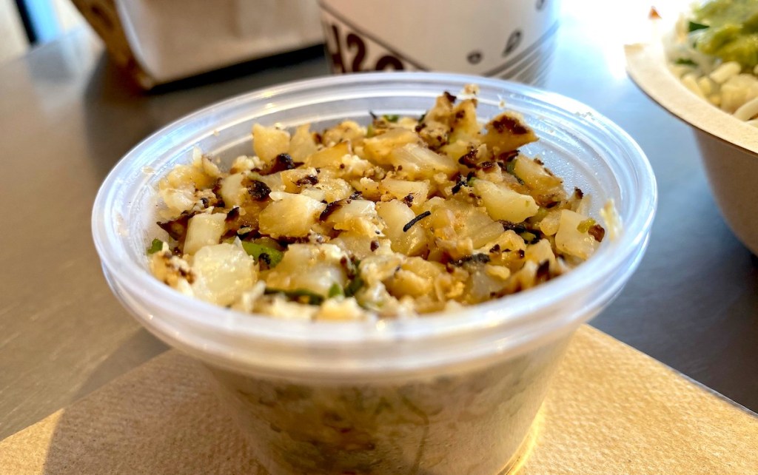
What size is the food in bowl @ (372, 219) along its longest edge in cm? ~5.7 centimeters.
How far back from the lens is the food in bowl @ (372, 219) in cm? ~11.0 centimeters.
